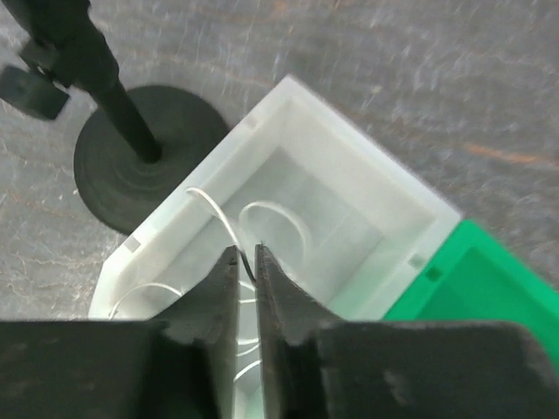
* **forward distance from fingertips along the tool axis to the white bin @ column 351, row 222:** 8 centimetres
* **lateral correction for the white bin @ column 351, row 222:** Right
